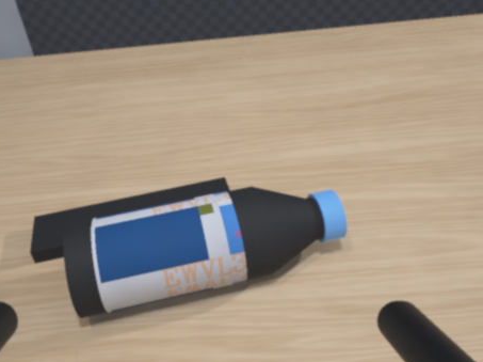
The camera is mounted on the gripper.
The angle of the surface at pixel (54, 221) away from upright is 90°.
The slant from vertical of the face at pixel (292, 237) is 25°.
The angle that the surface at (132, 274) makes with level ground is 60°.
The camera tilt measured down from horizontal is 43°.
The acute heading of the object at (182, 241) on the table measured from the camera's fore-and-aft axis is 77°.
